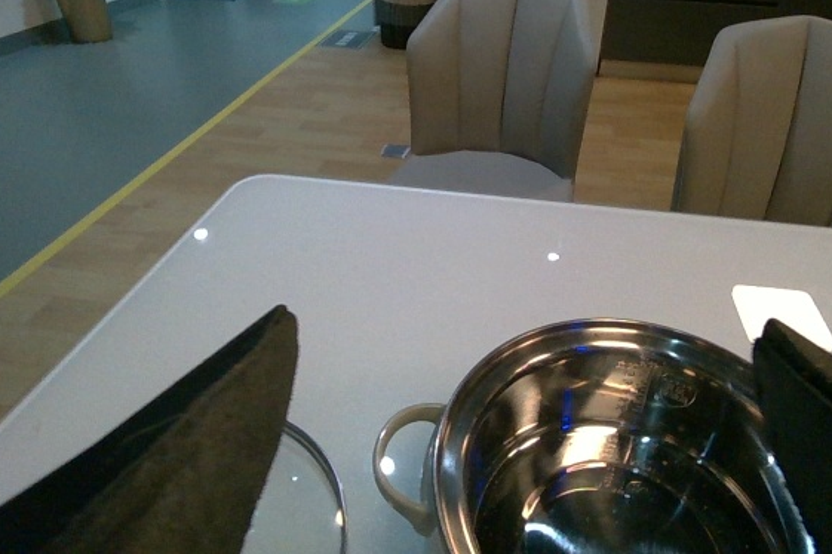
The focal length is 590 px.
**What move in the plane at right angles to the fingers makes the tool tip face the pot at (596, 434) head-on? Answer in centimetres.**
right 8.0, then down 27.4

**I'd like the distance from the camera to the pot at (596, 434). Answer in centimetres. Leave out the unit.**
41.2

